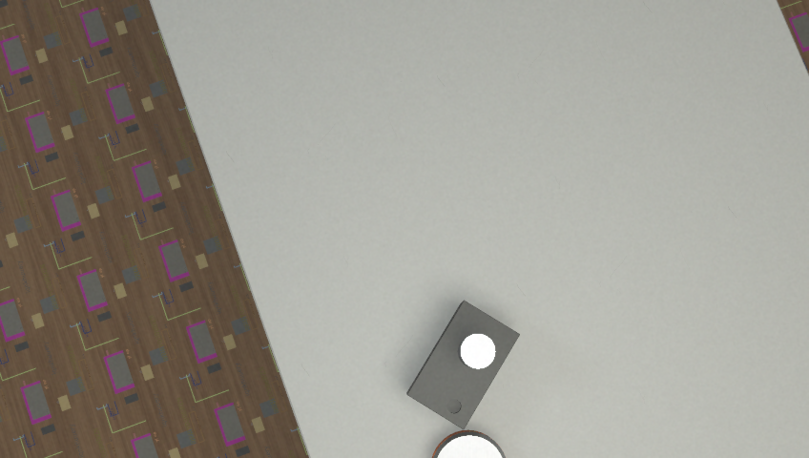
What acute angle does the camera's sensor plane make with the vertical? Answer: 83 degrees.
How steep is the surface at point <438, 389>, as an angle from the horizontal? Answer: 0 degrees.
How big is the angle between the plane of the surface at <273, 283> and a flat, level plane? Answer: 0 degrees.
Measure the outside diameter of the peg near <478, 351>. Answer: 0.036 meters.
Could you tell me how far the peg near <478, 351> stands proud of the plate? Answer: 0.057 meters.
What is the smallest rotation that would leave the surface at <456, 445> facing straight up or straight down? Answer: 1 degree.
